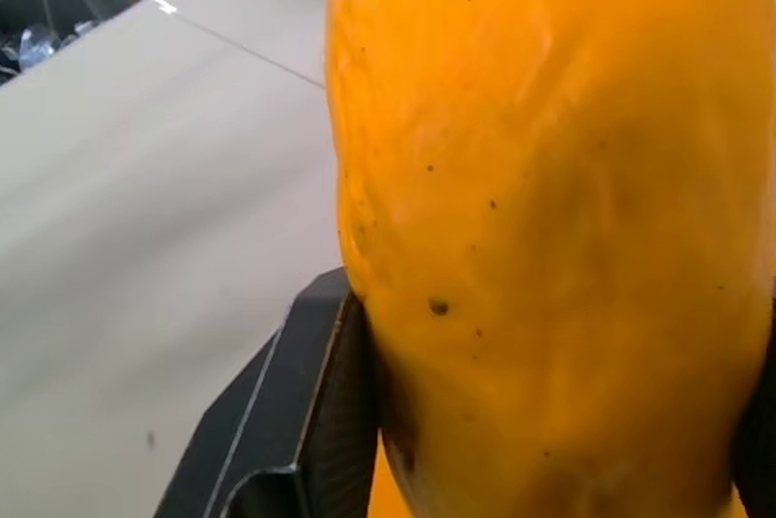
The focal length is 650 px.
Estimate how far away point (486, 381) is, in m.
0.06
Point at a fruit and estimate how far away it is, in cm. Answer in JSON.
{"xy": [551, 229], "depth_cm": 5.7}
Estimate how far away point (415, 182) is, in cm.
6.1
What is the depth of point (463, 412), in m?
0.07
